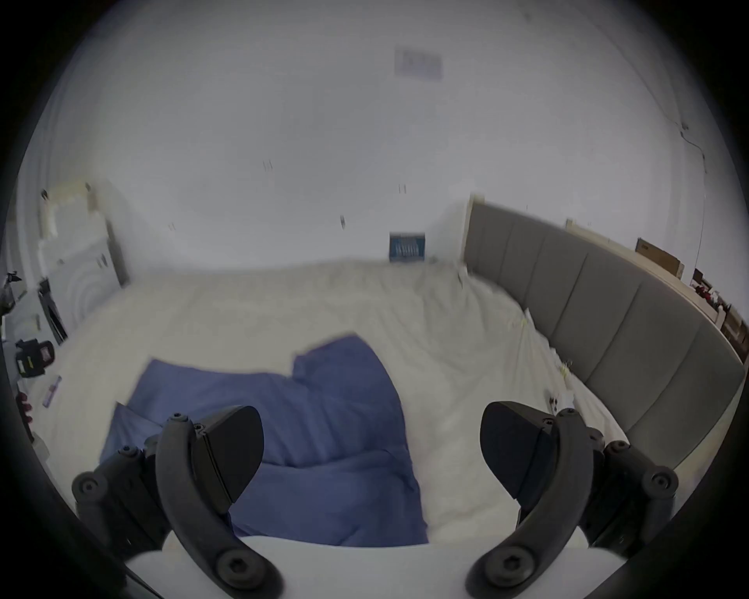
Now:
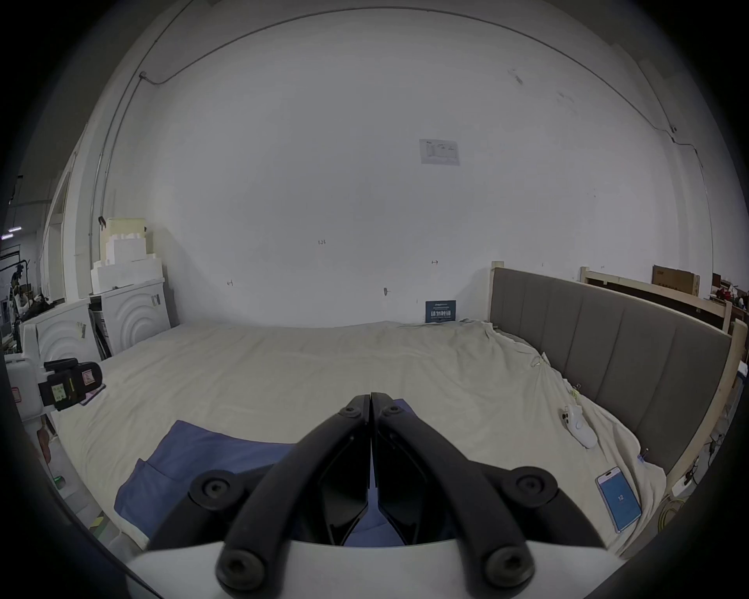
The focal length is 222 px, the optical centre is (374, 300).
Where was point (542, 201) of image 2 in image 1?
[535, 140]
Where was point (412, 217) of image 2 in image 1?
[378, 136]
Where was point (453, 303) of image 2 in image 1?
[422, 239]
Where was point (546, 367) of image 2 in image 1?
[530, 330]
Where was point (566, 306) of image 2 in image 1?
[564, 262]
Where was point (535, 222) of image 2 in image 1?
[524, 161]
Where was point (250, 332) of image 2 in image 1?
[193, 280]
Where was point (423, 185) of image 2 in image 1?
[395, 101]
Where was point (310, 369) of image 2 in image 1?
[247, 324]
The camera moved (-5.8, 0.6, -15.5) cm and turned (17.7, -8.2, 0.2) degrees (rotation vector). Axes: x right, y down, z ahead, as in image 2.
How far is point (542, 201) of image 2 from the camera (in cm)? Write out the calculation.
Match in image 1: (535, 140)
Lens distortion: too large to triangulate
Depth ≈ 102.9 cm
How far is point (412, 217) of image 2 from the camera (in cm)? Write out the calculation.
Match in image 1: (378, 136)
Lens distortion: too large to triangulate
Depth ≈ 109.8 cm
